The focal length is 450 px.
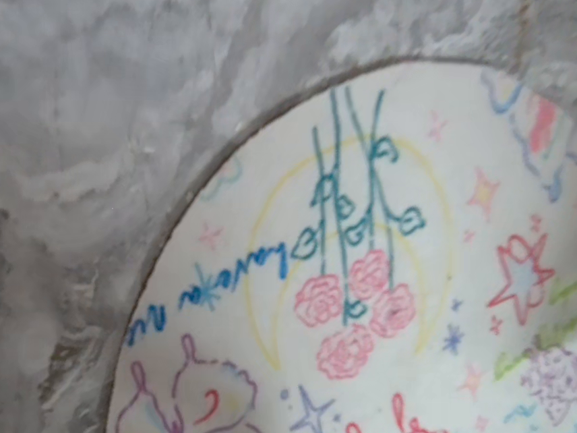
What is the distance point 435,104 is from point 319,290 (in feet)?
0.159

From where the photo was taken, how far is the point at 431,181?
0.398 feet

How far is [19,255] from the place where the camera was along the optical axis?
0.076m

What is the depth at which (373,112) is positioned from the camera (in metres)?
0.110

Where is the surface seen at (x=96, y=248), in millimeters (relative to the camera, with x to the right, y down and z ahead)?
(-37, 6, 83)

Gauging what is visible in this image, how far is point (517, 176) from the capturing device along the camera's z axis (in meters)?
0.135

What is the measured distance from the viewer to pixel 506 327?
143 mm

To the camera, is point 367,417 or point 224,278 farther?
point 367,417

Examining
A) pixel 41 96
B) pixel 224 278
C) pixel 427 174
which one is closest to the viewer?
pixel 41 96

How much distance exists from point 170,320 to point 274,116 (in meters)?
0.045

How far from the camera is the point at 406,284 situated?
122 mm

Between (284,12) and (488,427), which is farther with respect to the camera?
(488,427)

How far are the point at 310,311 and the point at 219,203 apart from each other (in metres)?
0.034

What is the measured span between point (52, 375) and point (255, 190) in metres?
0.055

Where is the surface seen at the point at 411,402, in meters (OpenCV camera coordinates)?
(0.033, 0.049, 0.129)

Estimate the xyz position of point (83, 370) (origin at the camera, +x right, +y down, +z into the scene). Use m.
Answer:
(-0.042, 0.029, 0.083)

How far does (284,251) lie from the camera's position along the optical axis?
103 mm

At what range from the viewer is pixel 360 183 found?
11.1 cm

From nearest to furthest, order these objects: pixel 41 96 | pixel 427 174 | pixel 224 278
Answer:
1. pixel 41 96
2. pixel 224 278
3. pixel 427 174

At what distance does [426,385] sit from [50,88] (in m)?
0.116

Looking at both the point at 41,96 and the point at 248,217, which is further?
the point at 248,217

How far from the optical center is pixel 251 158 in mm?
97
